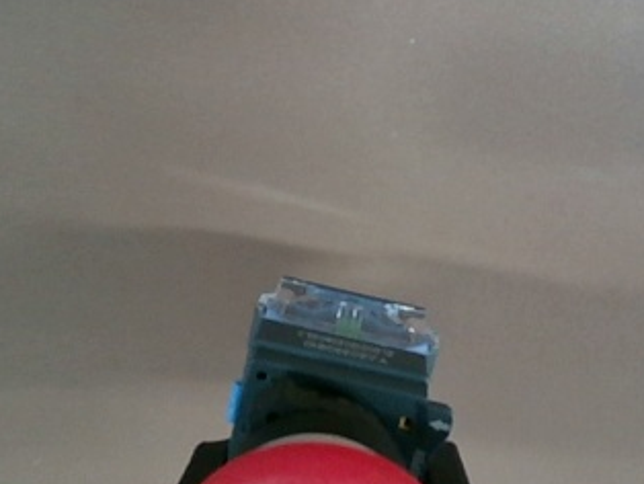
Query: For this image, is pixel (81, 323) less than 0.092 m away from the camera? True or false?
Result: False.
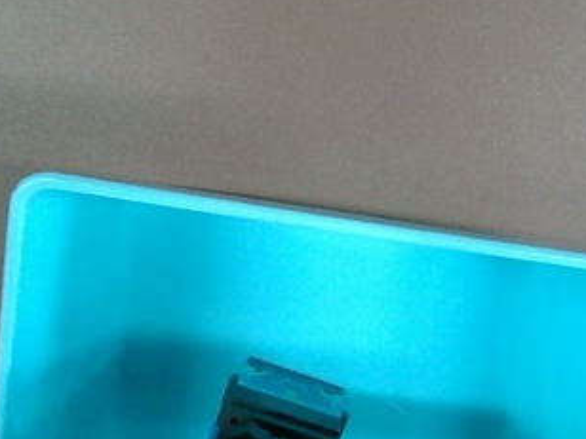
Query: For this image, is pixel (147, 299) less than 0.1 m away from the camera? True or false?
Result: False.
